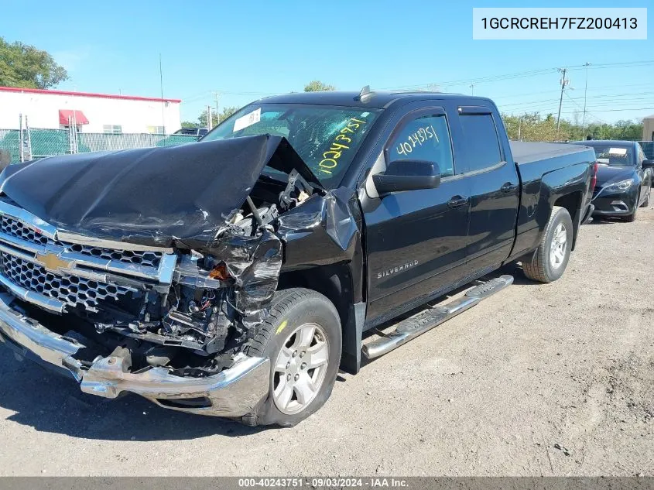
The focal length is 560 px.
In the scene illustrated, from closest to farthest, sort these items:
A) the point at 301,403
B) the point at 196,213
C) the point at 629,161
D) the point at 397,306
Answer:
the point at 196,213
the point at 301,403
the point at 397,306
the point at 629,161

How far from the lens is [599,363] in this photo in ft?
14.3

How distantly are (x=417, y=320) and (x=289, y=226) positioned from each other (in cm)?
169

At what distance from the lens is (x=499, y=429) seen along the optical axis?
3400 millimetres

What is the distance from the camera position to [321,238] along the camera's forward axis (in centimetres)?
312

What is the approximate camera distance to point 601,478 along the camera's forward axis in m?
2.94

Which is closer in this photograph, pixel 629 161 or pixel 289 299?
pixel 289 299

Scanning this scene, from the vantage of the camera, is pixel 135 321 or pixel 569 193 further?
pixel 569 193

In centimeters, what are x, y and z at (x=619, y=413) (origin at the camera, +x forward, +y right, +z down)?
(360, 187, 108)

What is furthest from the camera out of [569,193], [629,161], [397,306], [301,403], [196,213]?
[629,161]

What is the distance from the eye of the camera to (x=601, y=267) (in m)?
7.39

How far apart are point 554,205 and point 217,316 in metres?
4.83

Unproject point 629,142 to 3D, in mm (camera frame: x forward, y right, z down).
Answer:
(12539, 6738, -2292)

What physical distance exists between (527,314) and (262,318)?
3500 millimetres

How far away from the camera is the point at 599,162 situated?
39.8 feet

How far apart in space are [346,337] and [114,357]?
4.79 feet

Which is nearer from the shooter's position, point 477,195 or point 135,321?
point 135,321

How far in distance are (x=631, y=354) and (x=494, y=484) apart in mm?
2303

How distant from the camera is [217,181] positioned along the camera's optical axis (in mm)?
2900

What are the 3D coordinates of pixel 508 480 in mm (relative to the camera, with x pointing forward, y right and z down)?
(2914, 937, 1217)

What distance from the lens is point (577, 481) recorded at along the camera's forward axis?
9.56 ft

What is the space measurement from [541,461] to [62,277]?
9.10 feet

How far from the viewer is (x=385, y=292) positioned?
3.79 metres
